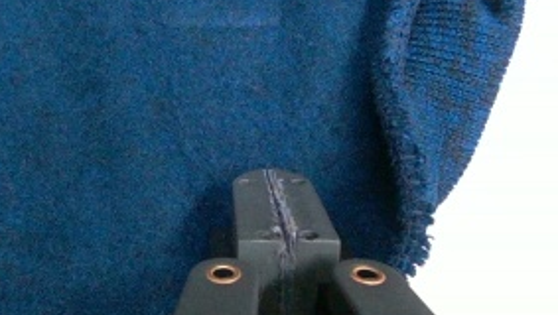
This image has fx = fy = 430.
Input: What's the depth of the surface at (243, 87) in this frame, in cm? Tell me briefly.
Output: Close to 11.1 cm.
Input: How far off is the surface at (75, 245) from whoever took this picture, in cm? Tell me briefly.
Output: Approximately 9.3 cm.
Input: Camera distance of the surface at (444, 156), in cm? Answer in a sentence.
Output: That's 11.1 cm.
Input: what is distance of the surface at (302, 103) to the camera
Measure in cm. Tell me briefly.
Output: Roughly 11.4 cm.
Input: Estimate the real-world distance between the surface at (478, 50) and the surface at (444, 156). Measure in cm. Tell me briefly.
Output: approx 3.0 cm
